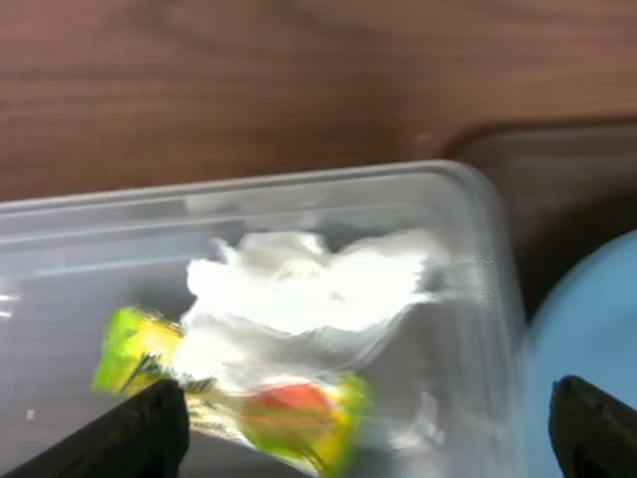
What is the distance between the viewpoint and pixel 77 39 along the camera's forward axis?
0.298 m

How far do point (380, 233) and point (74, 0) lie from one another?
0.247 meters

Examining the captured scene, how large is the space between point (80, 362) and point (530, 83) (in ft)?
0.963

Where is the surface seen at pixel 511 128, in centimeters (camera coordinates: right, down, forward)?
(11.2, -6.4, 26.1)

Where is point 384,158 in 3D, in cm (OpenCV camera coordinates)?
(3.8, -4.6, 26.7)

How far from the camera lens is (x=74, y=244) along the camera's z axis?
0.865 feet

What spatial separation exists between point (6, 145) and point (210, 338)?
176mm

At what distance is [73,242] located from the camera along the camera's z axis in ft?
0.867

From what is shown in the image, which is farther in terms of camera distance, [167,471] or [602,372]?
[602,372]

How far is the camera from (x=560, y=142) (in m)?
0.253

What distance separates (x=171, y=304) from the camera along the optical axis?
0.258 m

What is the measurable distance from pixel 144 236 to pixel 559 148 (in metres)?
0.236

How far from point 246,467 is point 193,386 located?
51mm

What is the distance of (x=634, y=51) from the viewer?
0.262m

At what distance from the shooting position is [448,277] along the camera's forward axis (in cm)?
19.6

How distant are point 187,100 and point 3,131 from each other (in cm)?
10.9

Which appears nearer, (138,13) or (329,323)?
(329,323)

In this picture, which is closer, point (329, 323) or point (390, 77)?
point (329, 323)

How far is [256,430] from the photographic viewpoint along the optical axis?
8.76 inches

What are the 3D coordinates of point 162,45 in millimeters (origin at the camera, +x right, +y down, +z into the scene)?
(-93, -117, 292)

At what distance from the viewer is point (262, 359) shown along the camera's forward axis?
0.226m

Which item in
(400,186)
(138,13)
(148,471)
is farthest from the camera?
(138,13)

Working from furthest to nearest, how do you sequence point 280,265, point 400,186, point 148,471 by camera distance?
point 280,265, point 400,186, point 148,471
